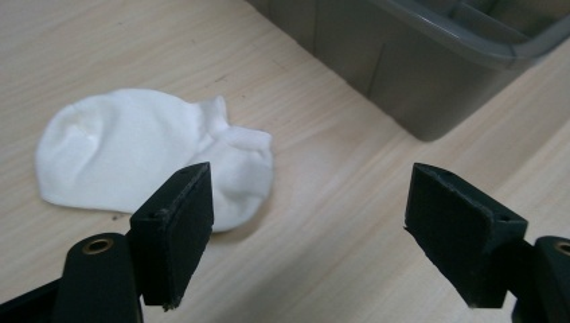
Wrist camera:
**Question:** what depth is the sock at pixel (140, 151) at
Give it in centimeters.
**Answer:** 18.1 cm

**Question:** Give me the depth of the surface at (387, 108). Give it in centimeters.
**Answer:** 20.1 cm

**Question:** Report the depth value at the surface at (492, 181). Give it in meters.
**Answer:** 0.182 m

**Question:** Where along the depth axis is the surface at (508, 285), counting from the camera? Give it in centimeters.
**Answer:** 6.8 cm

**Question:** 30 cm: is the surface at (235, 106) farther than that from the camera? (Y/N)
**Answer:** N

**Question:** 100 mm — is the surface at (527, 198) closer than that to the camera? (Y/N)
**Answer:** N

